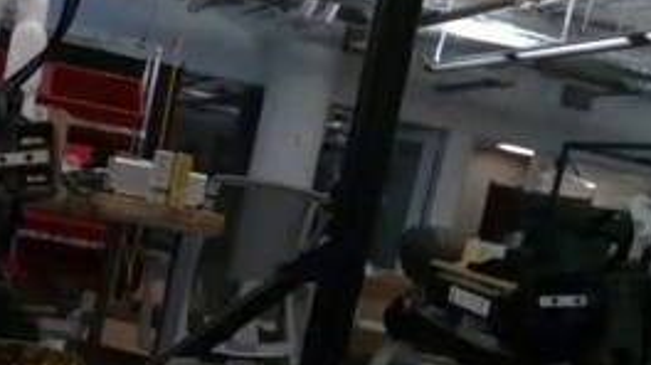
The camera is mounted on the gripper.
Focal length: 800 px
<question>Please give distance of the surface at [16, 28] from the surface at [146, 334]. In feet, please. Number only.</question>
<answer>4</answer>
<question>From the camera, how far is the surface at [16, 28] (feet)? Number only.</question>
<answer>7</answer>
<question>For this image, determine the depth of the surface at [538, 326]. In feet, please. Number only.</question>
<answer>3</answer>
